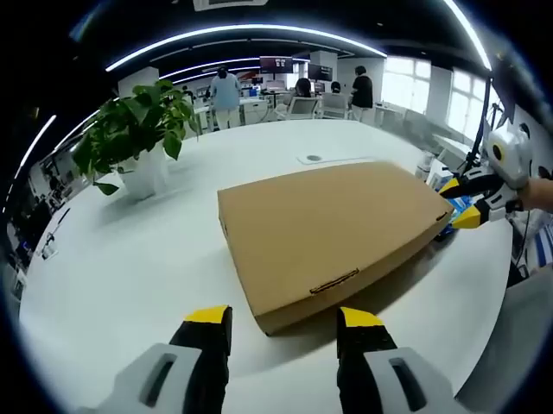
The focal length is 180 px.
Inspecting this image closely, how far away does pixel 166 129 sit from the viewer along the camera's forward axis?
0.960 feet

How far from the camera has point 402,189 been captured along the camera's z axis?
199mm

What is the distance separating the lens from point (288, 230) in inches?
5.58

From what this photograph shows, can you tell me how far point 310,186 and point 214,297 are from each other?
0.174 metres

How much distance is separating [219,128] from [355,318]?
9.378ft

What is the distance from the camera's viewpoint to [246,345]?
16.1cm

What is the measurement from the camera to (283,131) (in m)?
0.734

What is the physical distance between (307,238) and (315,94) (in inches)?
143.28

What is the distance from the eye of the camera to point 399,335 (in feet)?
0.505

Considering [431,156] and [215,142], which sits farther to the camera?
[215,142]

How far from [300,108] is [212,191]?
2227 mm

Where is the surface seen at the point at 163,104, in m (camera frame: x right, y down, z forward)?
(-0.293, -0.290, 0.292)

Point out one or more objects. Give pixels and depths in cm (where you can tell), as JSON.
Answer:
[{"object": "white table", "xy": [130, 267]}, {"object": "potted plant", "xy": [134, 129]}, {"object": "flat brown cardboard shoe box", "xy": [333, 228], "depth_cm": 14.3}]

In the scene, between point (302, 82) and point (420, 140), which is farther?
point (420, 140)

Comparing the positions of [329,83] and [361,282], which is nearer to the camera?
[361,282]

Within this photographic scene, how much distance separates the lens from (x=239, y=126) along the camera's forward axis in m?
2.456

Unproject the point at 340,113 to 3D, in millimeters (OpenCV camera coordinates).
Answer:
(960, -1935, 2618)

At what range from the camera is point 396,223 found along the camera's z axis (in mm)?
148
